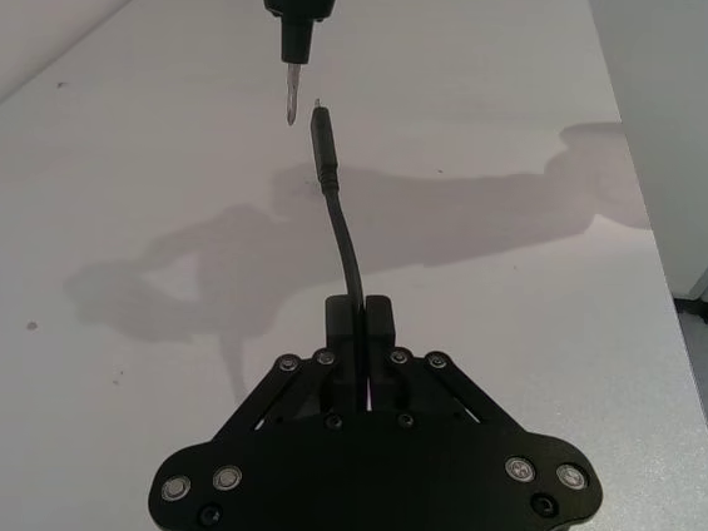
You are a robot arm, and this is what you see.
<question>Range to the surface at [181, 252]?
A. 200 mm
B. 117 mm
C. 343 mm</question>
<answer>C</answer>
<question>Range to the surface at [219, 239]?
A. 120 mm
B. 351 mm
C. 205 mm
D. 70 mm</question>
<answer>B</answer>
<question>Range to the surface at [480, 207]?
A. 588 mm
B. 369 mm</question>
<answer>B</answer>
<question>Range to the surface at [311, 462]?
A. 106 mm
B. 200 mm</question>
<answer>A</answer>
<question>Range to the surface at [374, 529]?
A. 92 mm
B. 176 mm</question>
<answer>A</answer>
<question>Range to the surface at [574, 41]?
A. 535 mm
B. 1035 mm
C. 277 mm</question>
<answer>A</answer>
